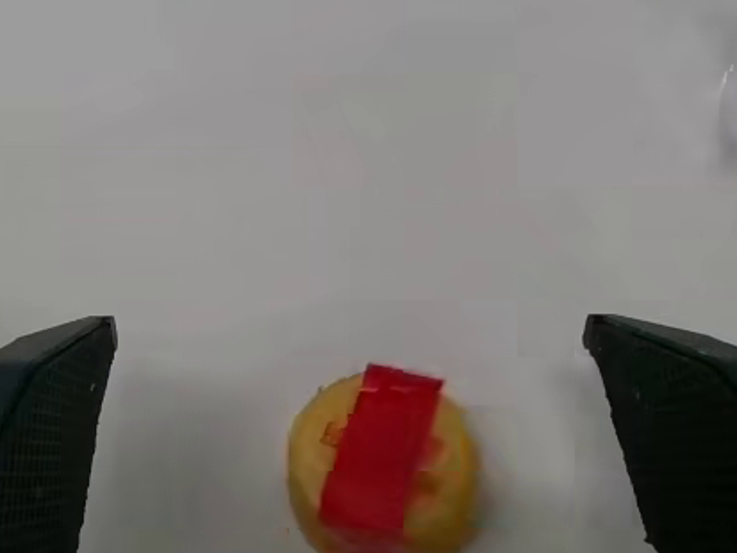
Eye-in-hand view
Query: Distance of the surface at (641, 486) relative to the surface at (364, 500)? I need it in meters. Just the number.
Result: 0.035
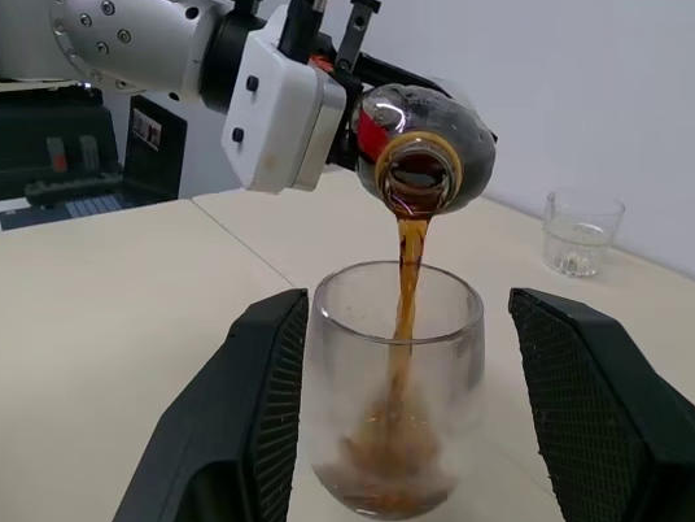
Query: Distance of the surface at (645, 400) relative to the drink at (406, 262)? I need it in meters. Just the number.
Result: 0.116
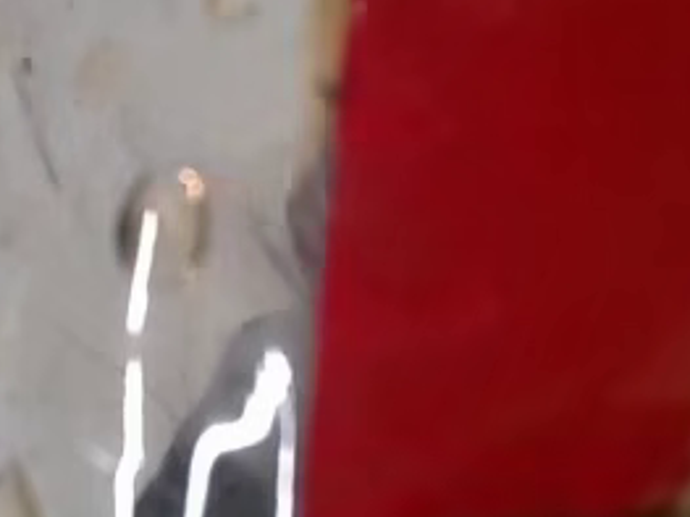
Query: Distance of the surface at (494, 227) relative to the surface at (649, 59)? I need it in meters. Just the number.
Result: 0.035
